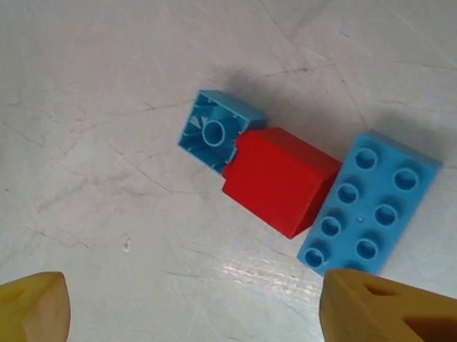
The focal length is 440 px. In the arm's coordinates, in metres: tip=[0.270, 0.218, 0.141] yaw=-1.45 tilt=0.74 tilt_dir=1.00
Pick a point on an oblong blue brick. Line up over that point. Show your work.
Oblong blue brick: at (370, 203)
Going straight down, the gripper lands at: (345, 209)
Offset right in the picture: about 0.010 m
Offset up in the picture: about 0.004 m
Picture right, in the arm's axes = (cos(yaw), sin(yaw)) = (cos(-1.45), sin(-1.45)) = (0.121, -0.993)
Picture up, in the arm's axes = (-sin(yaw), cos(yaw)) = (0.993, 0.121)
Move = offset right * picture right + offset up * picture up = 0.010 * (0.121, -0.993) + 0.004 * (0.993, 0.121) = (0.005, -0.009) m
Goal = tip + move = (0.270, 0.218) + (0.005, -0.009) = (0.275, 0.209) m
Length of the move = sqrt(0.005^2 + (-0.009)^2) = 0.010 m
Already lined up (within 0.02 m)? 0.010 < 0.02, so yes
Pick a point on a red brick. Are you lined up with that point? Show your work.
Red brick: at (280, 181)
Going straight down, the gripper lands at: (345, 209)
Offset right in the picture: about -0.023 m
Offset up in the picture: about 0.012 m
Picture right, in the arm's axes = (cos(yaw), sin(yaw)) = (cos(-1.45), sin(-1.45)) = (0.121, -0.993)
Picture up, in the arm's axes = (-sin(yaw), cos(yaw)) = (0.993, 0.121)
Move = offset right * picture right + offset up * picture up = -0.023 * (0.121, -0.993) + 0.012 * (0.993, 0.121) = (0.009, 0.024) m
Goal = tip + move = (0.270, 0.218) + (0.009, 0.024) = (0.279, 0.242) m
Length of the move = sqrt(0.009^2 + 0.024^2) = 0.026 m
Lined up (within 0.02 m)? 0.026 >= 0.02, so no
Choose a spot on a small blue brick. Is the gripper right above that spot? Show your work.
Small blue brick: at (214, 131)
Going straight down, the gripper lands at: (345, 209)
Offset right in the picture: about -0.063 m
Offset up in the picture: about 0.033 m
Picture right, in the arm's axes = (cos(yaw), sin(yaw)) = (cos(-1.45), sin(-1.45)) = (0.121, -0.993)
Picture up, in the arm's axes = (-sin(yaw), cos(yaw)) = (0.993, 0.121)
Move = offset right * picture right + offset up * picture up = -0.063 * (0.121, -0.993) + 0.033 * (0.993, 0.121) = (0.025, 0.067) m
Goal = tip + move = (0.270, 0.218) + (0.025, 0.067) = (0.295, 0.285) m
Length of the move = sqrt(0.025^2 + 0.067^2) = 0.072 m
Lined up (within 0.02 m)? 0.072 >= 0.02, so no
